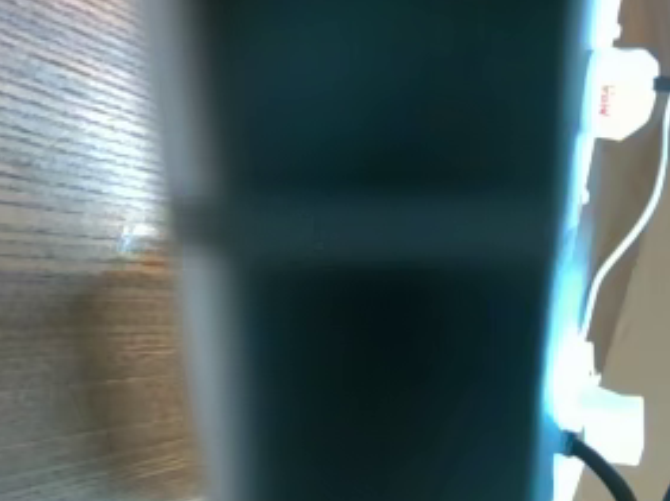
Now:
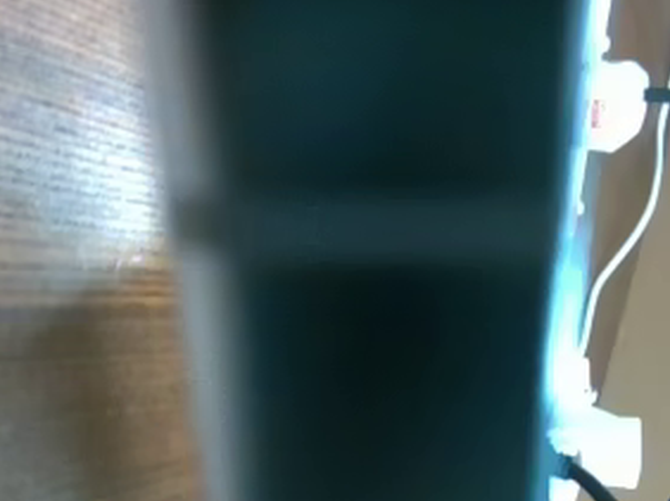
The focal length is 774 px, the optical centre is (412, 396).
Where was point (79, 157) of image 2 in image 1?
[87, 120]
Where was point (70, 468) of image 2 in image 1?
[70, 439]
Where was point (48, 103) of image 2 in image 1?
[57, 62]
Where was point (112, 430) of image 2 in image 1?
[114, 402]
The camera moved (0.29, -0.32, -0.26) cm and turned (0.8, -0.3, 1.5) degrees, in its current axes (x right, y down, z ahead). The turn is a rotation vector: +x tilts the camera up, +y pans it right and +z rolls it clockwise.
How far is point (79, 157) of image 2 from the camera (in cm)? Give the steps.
Same point in image 1: (87, 120)
Lens distortion: small
Without the rotation = (87, 120) rotated by (-0.8, 0.3, -1.5) degrees = (86, 141)
Shift in y = 141 - 157 = -16 px
Pixels from centre = 141 - 396 = -255 px
Depth = (focal length · move down - pixels from centre · move ahead) / shift = (774 · (-0.32) - (-255) · (-0.26)) / (-16) = (-247.68 - 66.3) / (-16) = -313.98 / (-16) = 19.6 cm
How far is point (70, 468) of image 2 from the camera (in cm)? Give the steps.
Same point in image 1: (70, 439)
Lens distortion: small
Without the rotation = (70, 439) rotated by (-0.8, 0.3, -1.5) degrees = (76, 459)
Shift in y = 459 - 468 = -9 px, too small to triangulate
Depth by eye ≈ 21.7 cm
